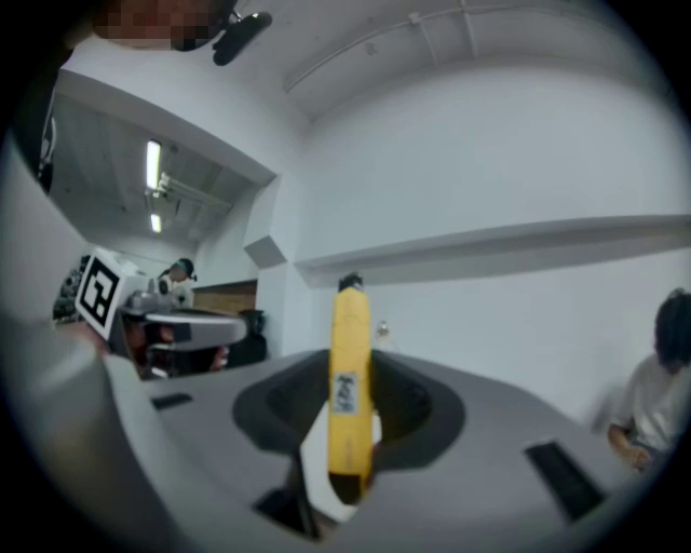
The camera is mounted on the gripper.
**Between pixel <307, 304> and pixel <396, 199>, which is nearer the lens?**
Going with pixel <396, 199>.

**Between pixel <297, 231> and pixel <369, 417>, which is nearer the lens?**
Going with pixel <369, 417>.

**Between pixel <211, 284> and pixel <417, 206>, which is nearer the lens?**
Going with pixel <417, 206>.

